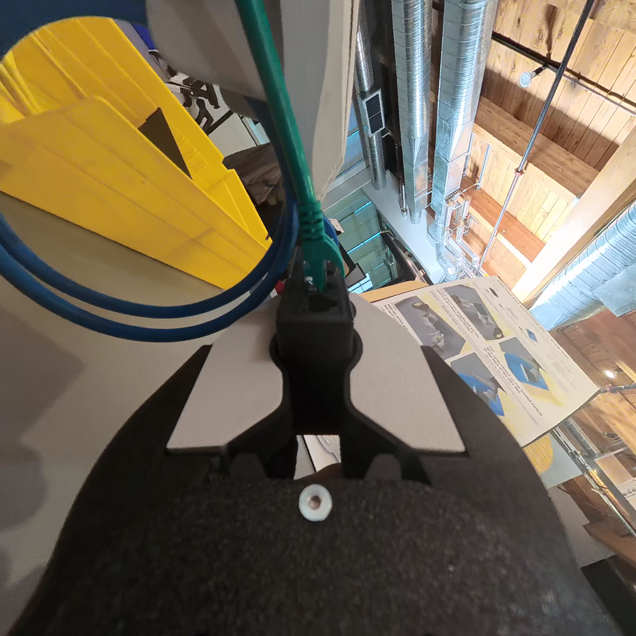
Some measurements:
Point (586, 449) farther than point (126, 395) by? It's 151.5 inches farther away.
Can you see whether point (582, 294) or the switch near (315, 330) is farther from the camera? Point (582, 294) is further away.
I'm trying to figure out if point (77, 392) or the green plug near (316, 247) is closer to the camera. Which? The green plug near (316, 247), by the look of it.
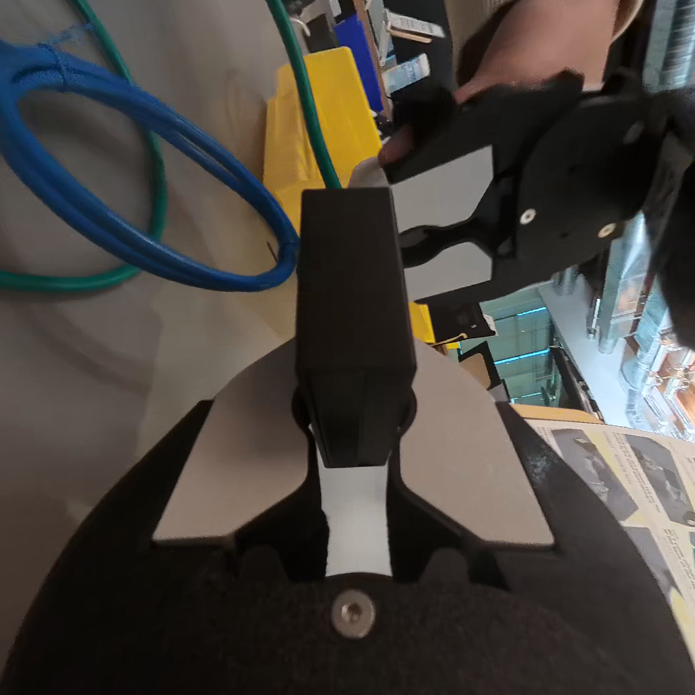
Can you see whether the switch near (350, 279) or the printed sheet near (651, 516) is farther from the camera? The printed sheet is further away.
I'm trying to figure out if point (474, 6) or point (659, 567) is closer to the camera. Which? Point (474, 6), by the look of it.
